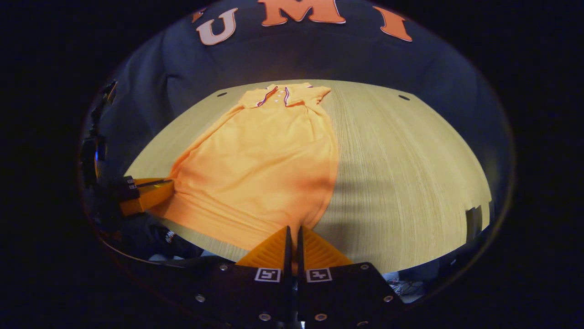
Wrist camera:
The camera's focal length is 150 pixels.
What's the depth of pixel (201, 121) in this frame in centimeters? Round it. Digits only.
35
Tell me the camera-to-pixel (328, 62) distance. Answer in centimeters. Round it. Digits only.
48
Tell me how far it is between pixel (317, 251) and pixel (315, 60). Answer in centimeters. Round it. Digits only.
74
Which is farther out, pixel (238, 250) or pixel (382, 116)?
pixel (382, 116)
